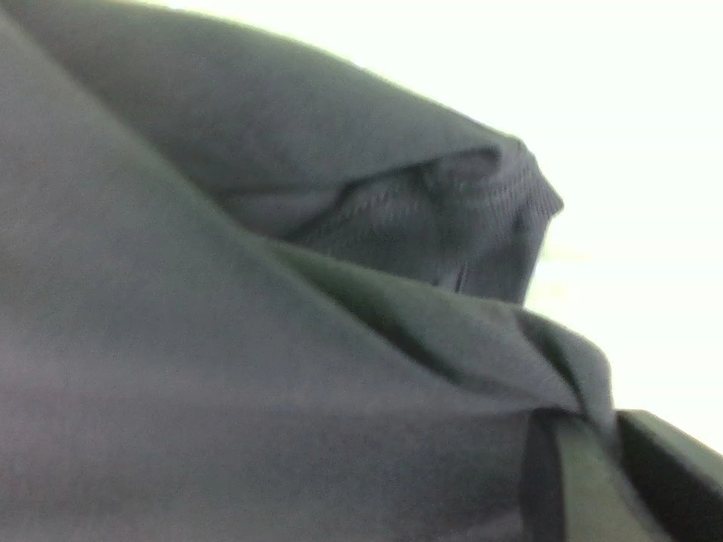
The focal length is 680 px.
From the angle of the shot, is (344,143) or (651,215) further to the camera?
(651,215)

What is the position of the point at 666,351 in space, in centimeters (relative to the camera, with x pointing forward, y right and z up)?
(19.5, 8.6, -2.3)

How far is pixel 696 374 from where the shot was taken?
19.8cm

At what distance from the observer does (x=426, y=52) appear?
174 mm

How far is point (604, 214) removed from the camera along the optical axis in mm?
187

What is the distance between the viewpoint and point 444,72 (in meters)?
0.176

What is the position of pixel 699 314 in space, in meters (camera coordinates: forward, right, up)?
(0.195, 0.095, -0.012)

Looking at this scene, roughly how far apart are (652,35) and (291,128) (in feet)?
0.323

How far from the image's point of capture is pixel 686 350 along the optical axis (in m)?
0.196

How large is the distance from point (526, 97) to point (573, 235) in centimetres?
3.9

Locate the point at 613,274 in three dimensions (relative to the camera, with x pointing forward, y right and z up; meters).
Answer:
(0.190, 0.069, -0.001)

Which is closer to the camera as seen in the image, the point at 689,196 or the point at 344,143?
the point at 344,143

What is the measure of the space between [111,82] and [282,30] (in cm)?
4.3

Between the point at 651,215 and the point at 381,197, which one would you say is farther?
the point at 651,215

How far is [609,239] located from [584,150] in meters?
0.025

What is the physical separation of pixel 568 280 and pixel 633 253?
20 mm

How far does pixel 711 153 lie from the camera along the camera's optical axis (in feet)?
0.619

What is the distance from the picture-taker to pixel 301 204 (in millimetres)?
164

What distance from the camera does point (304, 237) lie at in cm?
16.4

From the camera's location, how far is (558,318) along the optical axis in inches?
7.47

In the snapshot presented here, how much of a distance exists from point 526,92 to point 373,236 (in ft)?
0.186
